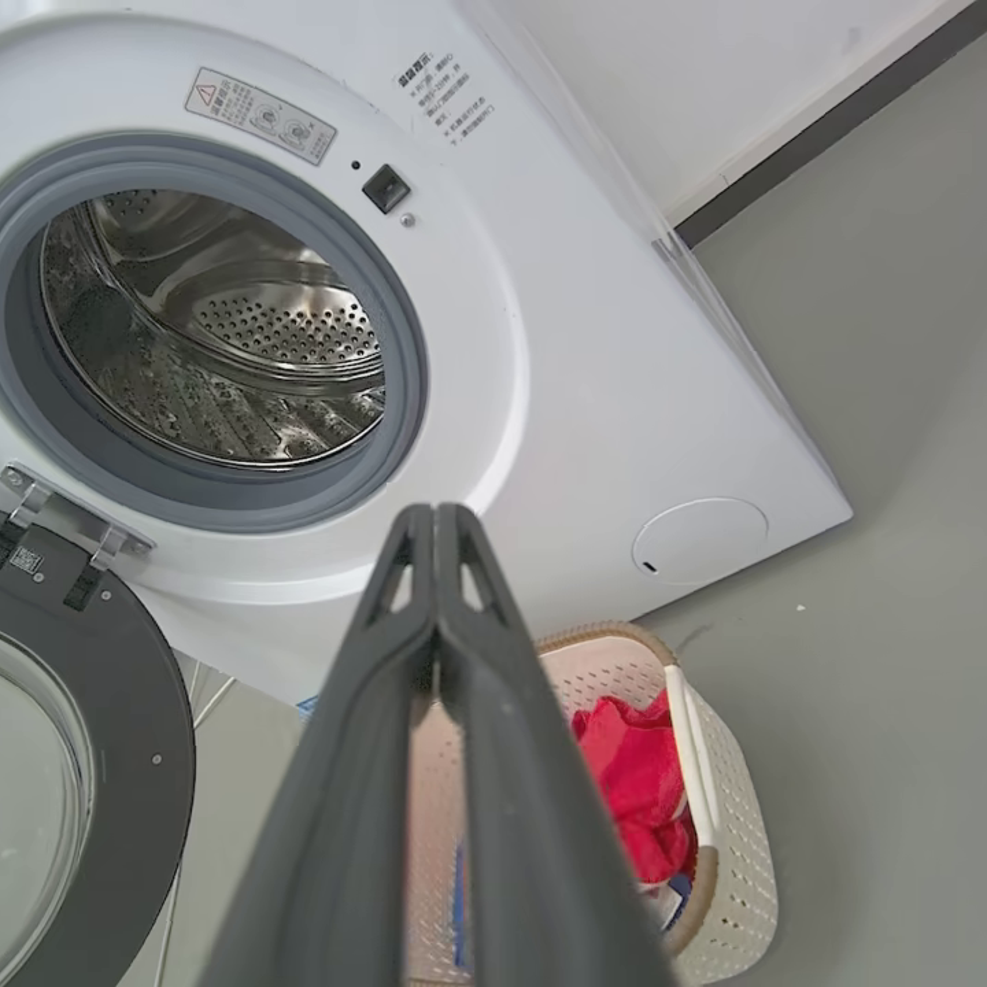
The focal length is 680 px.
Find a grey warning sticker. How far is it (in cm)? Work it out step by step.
Pixel: (259, 115)
Endpoints: (193, 86), (330, 146)
Apparent size = √((330 − 193)² + (146 − 86)²) = 150 px
Physical size ≈ 8.1 cm
Distance from the camera = focal length × physical size / apparent size = 680 × 8.1 / 150 = 36.7 cm
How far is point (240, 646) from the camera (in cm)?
72.7
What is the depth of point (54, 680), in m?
0.559
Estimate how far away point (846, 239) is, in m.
0.793
